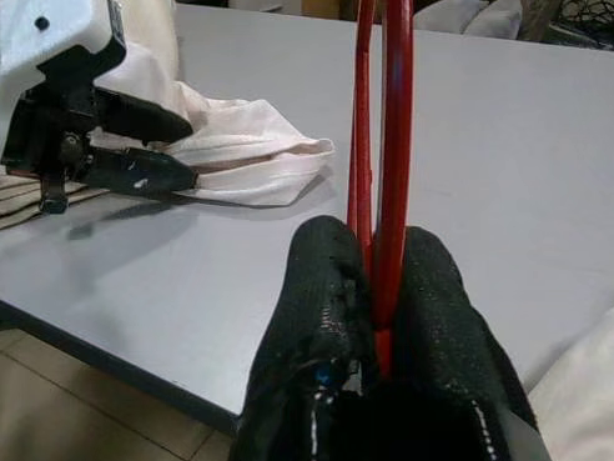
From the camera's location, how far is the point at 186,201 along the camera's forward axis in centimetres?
31.9

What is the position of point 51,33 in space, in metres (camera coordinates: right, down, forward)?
(-0.099, -0.077, 0.198)

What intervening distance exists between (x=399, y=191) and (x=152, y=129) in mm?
285

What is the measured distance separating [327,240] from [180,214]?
0.247 m

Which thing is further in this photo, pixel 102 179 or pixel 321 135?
pixel 321 135

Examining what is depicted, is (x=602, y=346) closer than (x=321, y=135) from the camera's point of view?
Yes

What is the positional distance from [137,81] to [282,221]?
0.147 m

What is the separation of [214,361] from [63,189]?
0.401ft

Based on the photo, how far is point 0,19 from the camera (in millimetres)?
213

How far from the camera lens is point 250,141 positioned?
0.334 m

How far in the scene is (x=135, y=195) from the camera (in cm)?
32.1

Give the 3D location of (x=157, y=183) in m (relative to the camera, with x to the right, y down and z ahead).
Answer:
(-0.089, -0.028, 0.304)

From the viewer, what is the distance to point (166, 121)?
0.328 m

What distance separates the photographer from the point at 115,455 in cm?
93.5

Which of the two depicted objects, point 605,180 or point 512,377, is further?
point 605,180

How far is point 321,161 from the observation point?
33.6 centimetres

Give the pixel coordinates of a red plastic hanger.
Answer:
[399,95]

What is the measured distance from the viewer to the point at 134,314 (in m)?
0.242
